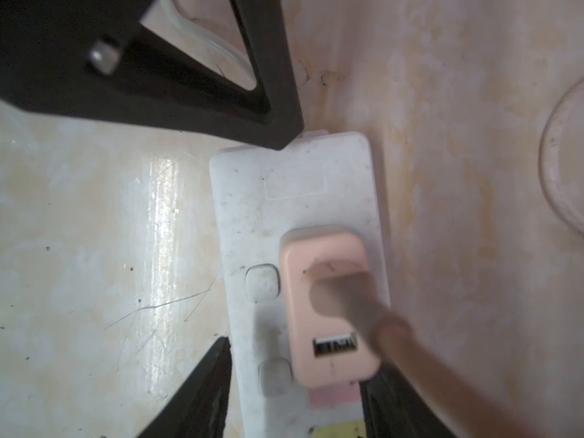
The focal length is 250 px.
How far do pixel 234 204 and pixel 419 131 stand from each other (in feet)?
0.386

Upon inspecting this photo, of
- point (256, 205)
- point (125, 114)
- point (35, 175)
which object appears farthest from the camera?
point (35, 175)

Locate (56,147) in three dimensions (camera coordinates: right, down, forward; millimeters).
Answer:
(-135, -38, 139)

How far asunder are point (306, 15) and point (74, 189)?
0.165 m

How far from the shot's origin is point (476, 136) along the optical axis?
0.486 ft

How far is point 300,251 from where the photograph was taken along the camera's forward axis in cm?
7.1

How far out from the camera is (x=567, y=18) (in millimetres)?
148

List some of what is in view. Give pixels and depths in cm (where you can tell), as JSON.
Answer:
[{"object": "strip", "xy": [294, 181], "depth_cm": 11.4}, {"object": "plug", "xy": [326, 303]}, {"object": "cable", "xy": [445, 379]}]

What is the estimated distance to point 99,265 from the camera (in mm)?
142

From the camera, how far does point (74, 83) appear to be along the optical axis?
2.00 inches

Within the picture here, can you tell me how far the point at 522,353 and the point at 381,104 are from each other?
16.8cm

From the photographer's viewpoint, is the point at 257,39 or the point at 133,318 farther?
the point at 133,318

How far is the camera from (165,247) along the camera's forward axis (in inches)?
5.65

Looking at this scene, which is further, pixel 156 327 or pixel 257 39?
pixel 156 327

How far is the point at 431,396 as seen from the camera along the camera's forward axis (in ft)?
0.106

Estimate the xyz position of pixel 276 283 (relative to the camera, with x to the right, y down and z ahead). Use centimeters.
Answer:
(-0.7, 2.8, 11.6)

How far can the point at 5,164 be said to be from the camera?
138 millimetres

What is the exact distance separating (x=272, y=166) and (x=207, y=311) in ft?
0.293
